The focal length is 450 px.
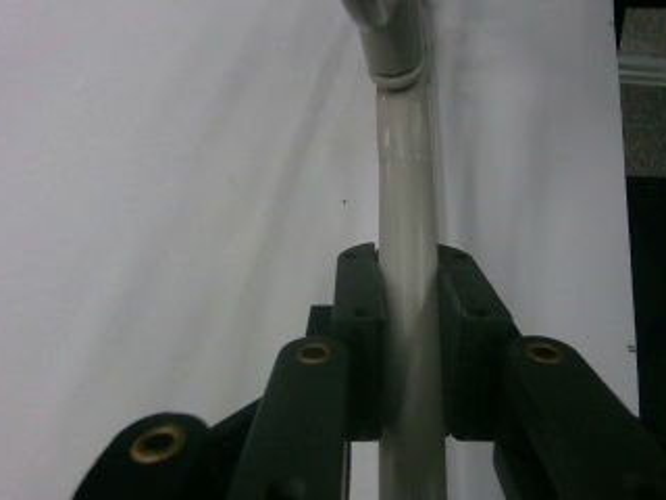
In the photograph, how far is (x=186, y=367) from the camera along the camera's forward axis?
0.650 feet

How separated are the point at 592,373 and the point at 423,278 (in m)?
0.039

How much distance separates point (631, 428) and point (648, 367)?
0.222 m

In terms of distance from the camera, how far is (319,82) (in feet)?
0.880

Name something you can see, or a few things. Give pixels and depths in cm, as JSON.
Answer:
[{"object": "grey bar", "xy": [406, 209], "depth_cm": 10.6}]

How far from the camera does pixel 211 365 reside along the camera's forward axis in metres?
0.197

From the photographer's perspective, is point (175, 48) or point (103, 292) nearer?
point (103, 292)

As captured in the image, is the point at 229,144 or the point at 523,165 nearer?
the point at 523,165

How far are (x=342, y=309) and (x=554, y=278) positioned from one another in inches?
5.84

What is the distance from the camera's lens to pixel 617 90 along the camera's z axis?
0.237 metres

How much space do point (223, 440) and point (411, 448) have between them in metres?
0.034

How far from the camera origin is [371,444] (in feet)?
0.571

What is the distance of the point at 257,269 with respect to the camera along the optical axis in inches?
8.49

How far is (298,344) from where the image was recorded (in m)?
0.074

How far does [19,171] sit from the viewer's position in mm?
265

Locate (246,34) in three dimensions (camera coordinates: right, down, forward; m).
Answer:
(-0.055, -0.140, 0.296)

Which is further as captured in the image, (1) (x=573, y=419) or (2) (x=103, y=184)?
(2) (x=103, y=184)

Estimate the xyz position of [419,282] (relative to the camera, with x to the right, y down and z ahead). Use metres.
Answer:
(0.018, 0.007, 0.094)
